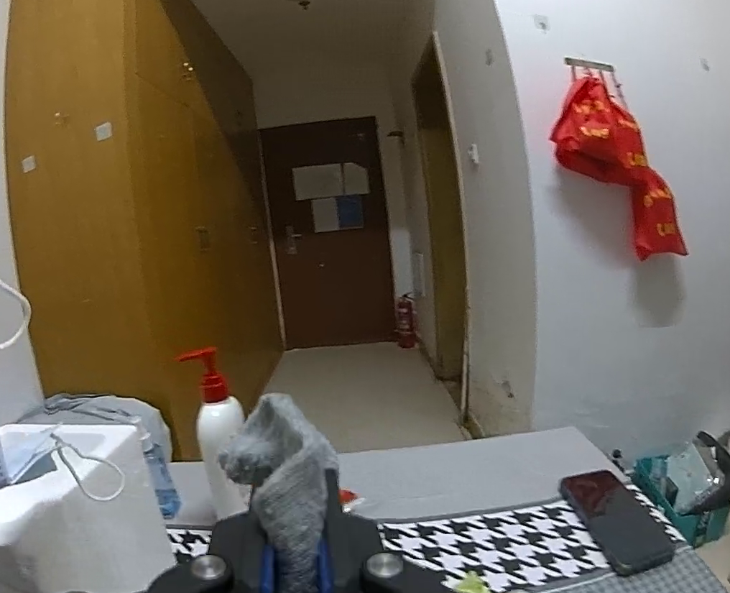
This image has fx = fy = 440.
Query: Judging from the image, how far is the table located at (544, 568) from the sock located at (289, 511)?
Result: roughly 37cm
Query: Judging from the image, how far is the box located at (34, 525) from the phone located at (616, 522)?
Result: roughly 50cm
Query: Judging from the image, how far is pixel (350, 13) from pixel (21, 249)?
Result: roughly 249cm
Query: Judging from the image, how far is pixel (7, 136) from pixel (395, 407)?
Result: roughly 246cm
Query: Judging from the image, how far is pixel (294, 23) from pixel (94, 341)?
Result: roughly 253cm
